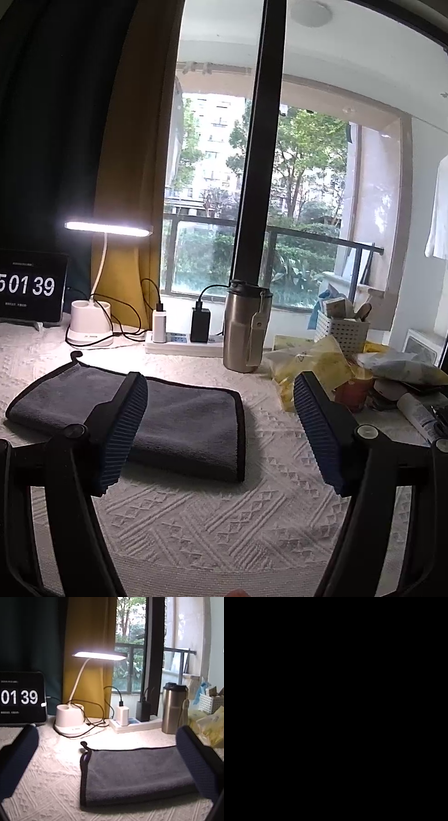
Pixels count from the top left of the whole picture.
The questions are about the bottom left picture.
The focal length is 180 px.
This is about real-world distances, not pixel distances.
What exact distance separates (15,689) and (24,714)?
0.091 metres

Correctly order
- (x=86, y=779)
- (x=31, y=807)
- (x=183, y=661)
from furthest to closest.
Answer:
(x=183, y=661), (x=86, y=779), (x=31, y=807)

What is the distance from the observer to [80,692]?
1.926 ft

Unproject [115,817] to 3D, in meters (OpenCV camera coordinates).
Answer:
(0.008, 0.178, 0.251)

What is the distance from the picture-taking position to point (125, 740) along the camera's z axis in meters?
0.534

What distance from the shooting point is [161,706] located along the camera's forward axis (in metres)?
0.846

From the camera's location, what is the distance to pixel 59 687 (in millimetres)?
610

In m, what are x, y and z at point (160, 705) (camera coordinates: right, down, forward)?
(0.237, -0.013, 0.855)

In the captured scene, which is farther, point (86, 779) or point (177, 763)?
point (177, 763)

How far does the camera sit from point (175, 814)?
25.1 centimetres

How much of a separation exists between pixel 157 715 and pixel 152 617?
432 mm

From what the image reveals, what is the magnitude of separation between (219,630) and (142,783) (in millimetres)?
2509

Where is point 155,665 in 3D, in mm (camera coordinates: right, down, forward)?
(187, -181, 735)

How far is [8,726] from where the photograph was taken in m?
0.500

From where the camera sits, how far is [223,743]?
0.484 m

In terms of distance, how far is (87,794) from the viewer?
275mm

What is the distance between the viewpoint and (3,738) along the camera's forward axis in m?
0.427

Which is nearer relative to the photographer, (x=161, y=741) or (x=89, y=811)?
(x=89, y=811)

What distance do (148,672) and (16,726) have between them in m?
0.564

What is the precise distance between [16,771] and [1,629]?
0.603 metres

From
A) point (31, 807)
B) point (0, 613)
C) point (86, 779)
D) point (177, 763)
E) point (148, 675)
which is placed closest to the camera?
point (31, 807)

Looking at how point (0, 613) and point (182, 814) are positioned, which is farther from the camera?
point (0, 613)

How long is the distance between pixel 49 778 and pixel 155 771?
0.219m
